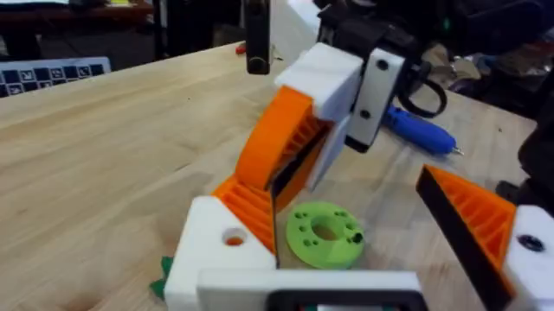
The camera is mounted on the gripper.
Is the spot at pixel (x=250, y=57) set back farther from the camera than the spot at pixel (x=200, y=70)?
=> No
Quick one: depth of the spot at pixel (x=189, y=65)? Round it.
=> 72 centimeters
I need to know: is the spot at pixel (x=286, y=185) nearer the camera than the spot at pixel (x=436, y=275) is?
=> Yes
how far away is the spot at pixel (x=286, y=185) from the spot at pixel (x=436, y=275)
Round it.
=> 28 centimeters
Is the spot at pixel (x=335, y=105) farther from the camera than the spot at pixel (x=281, y=156), or is it the other way around?
=> The spot at pixel (x=335, y=105)
